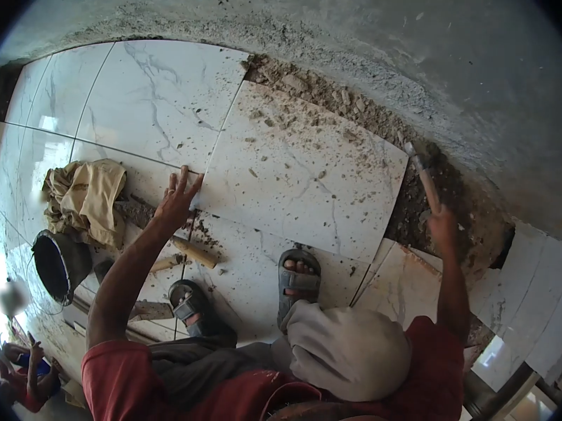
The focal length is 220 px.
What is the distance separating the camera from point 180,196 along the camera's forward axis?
0.440 m

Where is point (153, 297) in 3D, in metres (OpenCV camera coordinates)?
(-0.392, 0.262, 0.538)

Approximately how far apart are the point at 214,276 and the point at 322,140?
0.454 m

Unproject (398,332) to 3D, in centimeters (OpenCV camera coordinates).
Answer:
(13.5, 13.9, 19.1)

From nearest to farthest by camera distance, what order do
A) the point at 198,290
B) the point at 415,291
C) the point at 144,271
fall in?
the point at 144,271
the point at 198,290
the point at 415,291

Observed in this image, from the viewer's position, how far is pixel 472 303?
2.277ft

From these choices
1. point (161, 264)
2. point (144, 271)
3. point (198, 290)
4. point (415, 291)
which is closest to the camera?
point (144, 271)

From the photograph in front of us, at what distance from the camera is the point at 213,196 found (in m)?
0.498

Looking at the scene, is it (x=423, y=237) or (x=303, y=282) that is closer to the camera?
(x=303, y=282)

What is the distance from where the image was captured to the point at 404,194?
573mm

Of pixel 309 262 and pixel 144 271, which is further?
pixel 309 262

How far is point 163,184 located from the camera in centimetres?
48.9

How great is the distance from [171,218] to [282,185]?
264 millimetres

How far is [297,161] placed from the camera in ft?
1.662

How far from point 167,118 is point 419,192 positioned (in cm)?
76.8

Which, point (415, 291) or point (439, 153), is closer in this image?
point (439, 153)

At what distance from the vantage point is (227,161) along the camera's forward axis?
48.9 cm

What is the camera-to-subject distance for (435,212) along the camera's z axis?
44.7 cm

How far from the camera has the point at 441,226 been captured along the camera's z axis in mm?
413

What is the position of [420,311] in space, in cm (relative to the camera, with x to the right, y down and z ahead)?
(52.9, 38.0, 62.7)

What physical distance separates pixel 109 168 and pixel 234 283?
46.6cm

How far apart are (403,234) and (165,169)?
0.696 m

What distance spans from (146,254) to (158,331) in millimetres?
433
